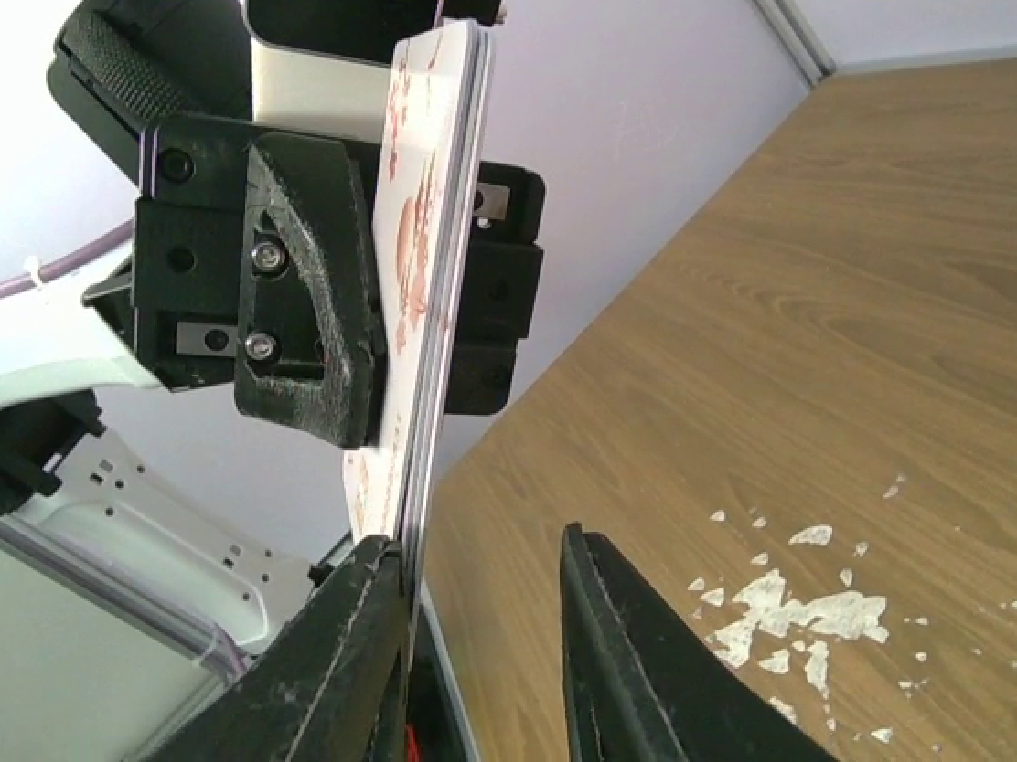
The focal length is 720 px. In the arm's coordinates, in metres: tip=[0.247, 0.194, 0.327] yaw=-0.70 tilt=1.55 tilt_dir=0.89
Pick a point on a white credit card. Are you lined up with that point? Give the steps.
White credit card: at (430, 158)
Where the gripper would land if lowered vertically: (487, 572)
Gap right in the image ≈ 0.028 m, ignoring height (the point only appears left of the landing spot because of the viewpoint)
Gap up in the image ≈ 0.021 m
Image right, in the arm's axes = (cos(yaw), sin(yaw)) = (cos(-0.70), sin(-0.70)) = (0.765, -0.644)
Image up, in the arm's axes = (-sin(yaw), cos(yaw)) = (0.644, 0.765)
Move = gap right * image right + gap up * image up = 0.028 * (0.765, -0.644) + 0.021 * (0.644, 0.765) = (0.035, -0.002) m
New position = tip + move = (0.247, 0.194) + (0.035, -0.002) = (0.282, 0.192) m
Length of the move = sqrt(0.035^2 + (-0.002)^2) = 0.035 m
Lined up (within 0.02 m)? 0.035 >= 0.02, so no
